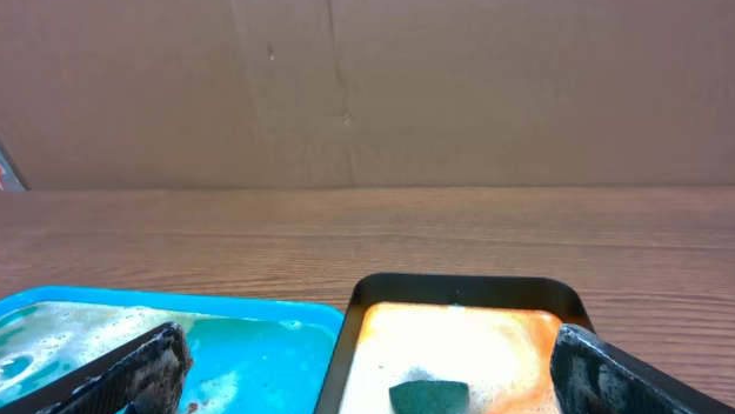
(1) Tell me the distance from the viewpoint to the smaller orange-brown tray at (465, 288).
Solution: about 350 millimeters
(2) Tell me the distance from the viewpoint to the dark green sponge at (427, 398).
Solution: about 249 millimeters
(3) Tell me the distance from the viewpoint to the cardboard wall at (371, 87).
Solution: about 574 millimeters
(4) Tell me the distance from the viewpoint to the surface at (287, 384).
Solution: about 302 millimeters
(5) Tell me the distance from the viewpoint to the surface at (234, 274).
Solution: about 457 millimeters
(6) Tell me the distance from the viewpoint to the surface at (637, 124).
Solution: about 524 millimeters
